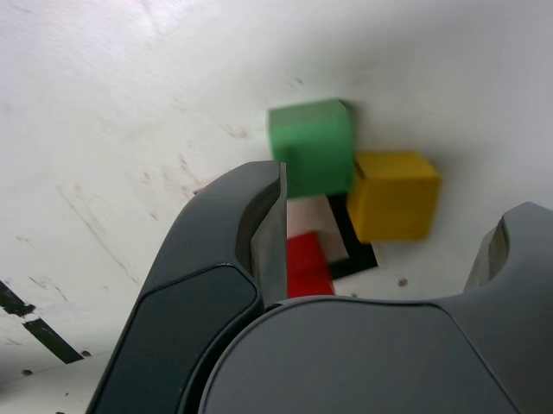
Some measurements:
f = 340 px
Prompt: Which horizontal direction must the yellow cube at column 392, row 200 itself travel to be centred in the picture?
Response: left

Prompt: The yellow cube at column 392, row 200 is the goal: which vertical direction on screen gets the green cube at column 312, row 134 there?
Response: down

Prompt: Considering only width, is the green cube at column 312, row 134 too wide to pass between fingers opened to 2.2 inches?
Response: no

